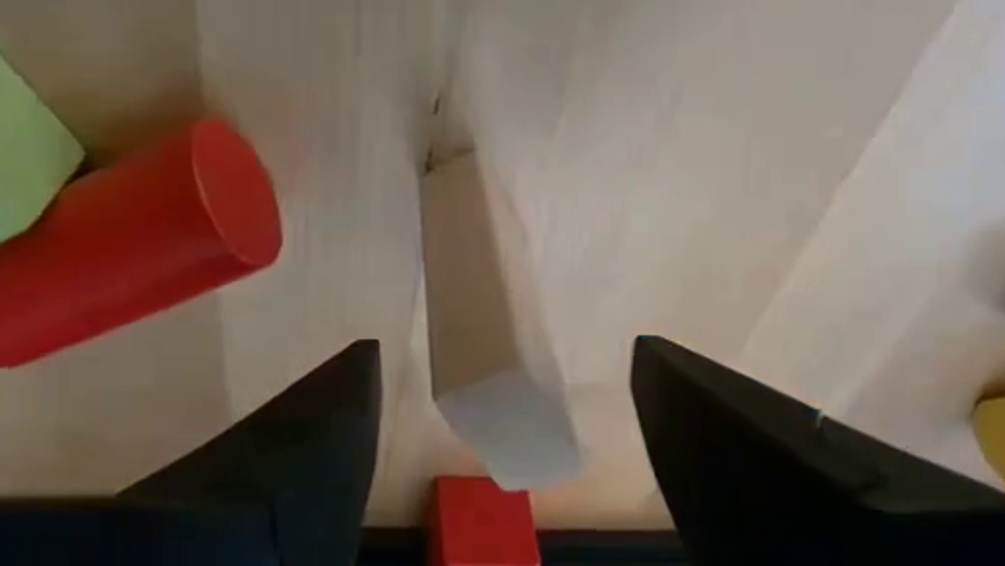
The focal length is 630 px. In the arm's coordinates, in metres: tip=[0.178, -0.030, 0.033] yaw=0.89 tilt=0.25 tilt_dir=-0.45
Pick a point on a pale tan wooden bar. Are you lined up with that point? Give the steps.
Pale tan wooden bar: at (485, 332)
Going straight down, the gripper lands at: (500, 376)
Offset right in the image ≈ -0.004 m
Offset up in the image ≈ 0.018 m
Image right, in the arm's axes = (cos(yaw), sin(yaw)) = (cos(0.89), sin(0.89)) = (0.629, 0.777)
Image up, in the arm's axes = (-sin(yaw), cos(yaw)) = (-0.777, 0.629)
Move = offset right × image right + offset up × image up = -0.004 × (0.629, 0.777) + 0.018 × (-0.777, 0.629) = (-0.017, 0.008) m
Target = tip + move = (0.178, -0.030) + (-0.017, 0.008) = (0.161, -0.022) m
Distance to move = √((-0.017)² + 0.008²) = 0.019 m
Lined up (within 0.02 m)? 0.019 < 0.02, so yes
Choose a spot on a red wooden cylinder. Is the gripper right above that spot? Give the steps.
Red wooden cylinder: at (105, 243)
Going straight down, the gripper lands at: (500, 376)
Offset right in the image ≈ -0.068 m
Offset up in the image ≈ 0.020 m
Image right, in the arm's axes = (cos(yaw), sin(yaw)) = (cos(0.89), sin(0.89)) = (0.629, 0.777)
Image up, in the arm's axes = (-sin(yaw), cos(yaw)) = (-0.777, 0.629)
Move = offset right × image right + offset up × image up = -0.068 × (0.629, 0.777) + 0.020 × (-0.777, 0.629) = (-0.058, -0.040) m
Target = tip + move = (0.178, -0.030) + (-0.058, -0.040) = (0.120, -0.070) m
Distance to move = √((-0.058)² + (-0.040)²) = 0.070 m
Lined up (within 0.02 m)? 0.070 ≥ 0.02, so no
